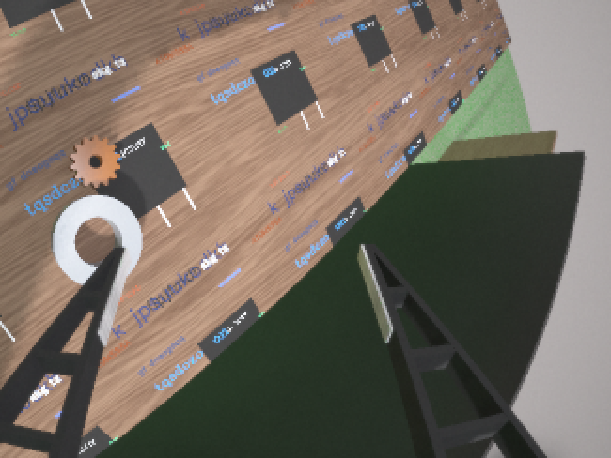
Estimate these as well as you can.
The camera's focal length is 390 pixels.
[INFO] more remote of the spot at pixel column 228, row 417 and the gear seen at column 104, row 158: spot at pixel column 228, row 417
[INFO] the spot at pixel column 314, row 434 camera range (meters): 0.572
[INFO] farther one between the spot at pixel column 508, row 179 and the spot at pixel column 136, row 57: spot at pixel column 508, row 179
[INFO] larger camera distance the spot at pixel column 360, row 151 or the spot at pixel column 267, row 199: spot at pixel column 360, row 151
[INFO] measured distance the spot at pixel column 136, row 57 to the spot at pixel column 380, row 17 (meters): 0.329
